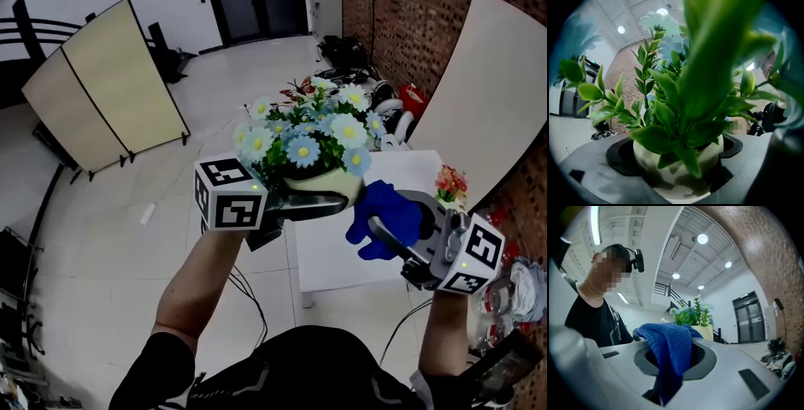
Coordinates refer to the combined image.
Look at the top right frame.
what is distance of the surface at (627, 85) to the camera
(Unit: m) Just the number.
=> 1.81
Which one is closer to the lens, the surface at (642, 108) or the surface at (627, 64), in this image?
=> surface at (642, 108)
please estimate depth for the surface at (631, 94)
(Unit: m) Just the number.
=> 1.72
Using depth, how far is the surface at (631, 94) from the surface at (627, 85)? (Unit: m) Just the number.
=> 0.49
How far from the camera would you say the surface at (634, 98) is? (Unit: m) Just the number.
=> 1.69
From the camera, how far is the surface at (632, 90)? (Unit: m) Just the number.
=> 1.75
